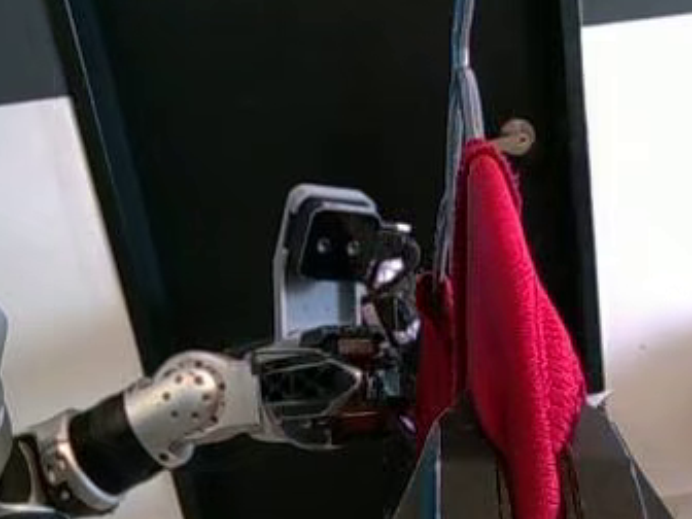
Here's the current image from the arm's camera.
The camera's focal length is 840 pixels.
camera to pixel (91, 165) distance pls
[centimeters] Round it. Approximately 134 cm.
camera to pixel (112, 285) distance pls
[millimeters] Approximately 1411 mm.
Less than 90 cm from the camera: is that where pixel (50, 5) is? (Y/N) N.
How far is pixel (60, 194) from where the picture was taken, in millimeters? Approximately 1360 mm.
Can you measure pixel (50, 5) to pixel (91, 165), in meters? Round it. Approximately 0.23 m.
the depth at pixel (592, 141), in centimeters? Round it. Approximately 139 cm.
